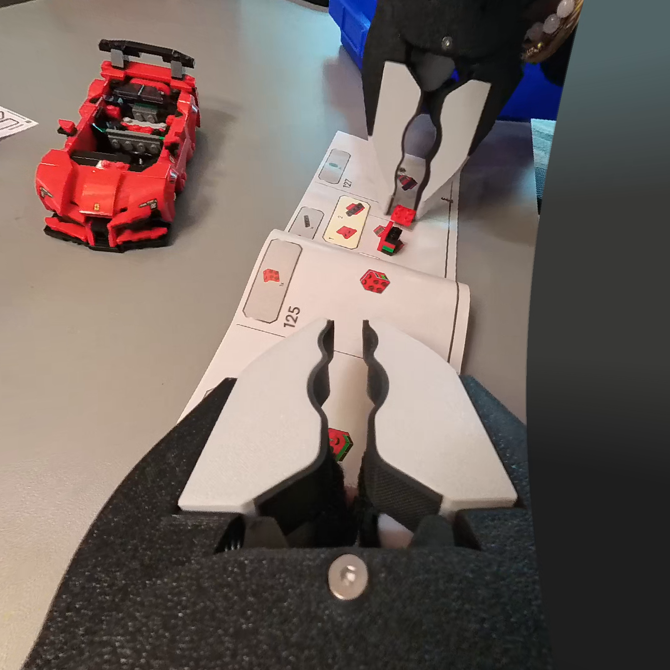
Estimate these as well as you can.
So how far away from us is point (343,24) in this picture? 41.4 cm
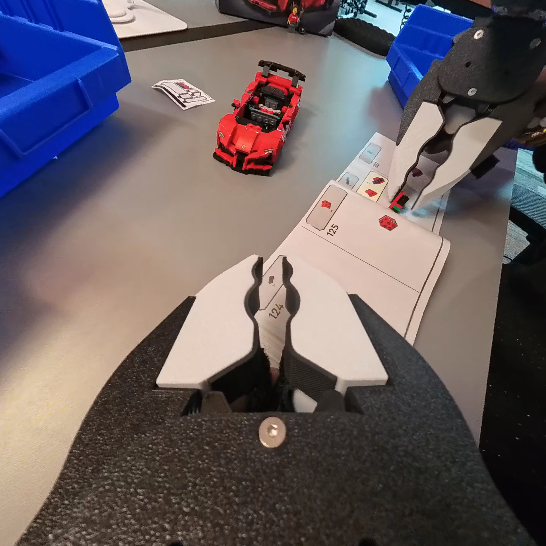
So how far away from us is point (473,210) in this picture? 28.6 cm
